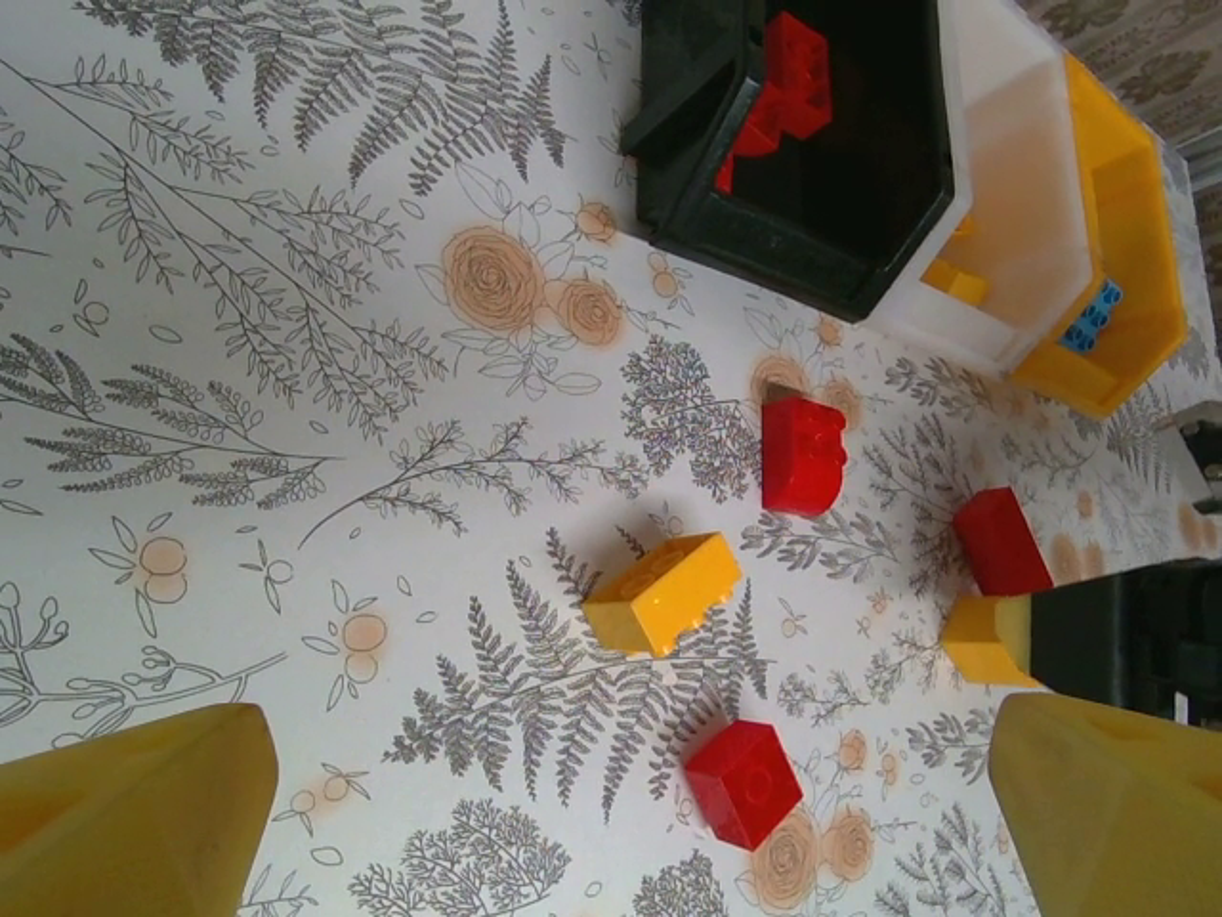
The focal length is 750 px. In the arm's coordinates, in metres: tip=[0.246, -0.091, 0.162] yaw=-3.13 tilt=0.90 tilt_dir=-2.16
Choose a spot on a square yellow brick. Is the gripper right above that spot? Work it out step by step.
Square yellow brick: at (659, 600)
Going straight down, the gripper lands at: (328, 691)
Offset right in the picture: about 0.095 m
Offset up in the picture: about 0.027 m
Picture right, in the arm's axes = (cos(yaw), sin(yaw)) = (cos(-3.13), sin(-3.13)) = (-1.000, -0.012)
Picture up, in the arm's axes = (-sin(yaw), cos(yaw)) = (0.012, -1.000)
Move = offset right * picture right + offset up * picture up = 0.095 * (-1.000, -0.012) + 0.027 * (0.012, -1.000) = (-0.095, -0.028) m
New position = tip + move = (0.246, -0.091) + (-0.095, -0.028) = (0.151, -0.119) m
Distance to move = sqrt((-0.095)^2 + (-0.028)^2) = 0.099 m
Lined up (within 0.02 m)? 0.099 >= 0.02, so no
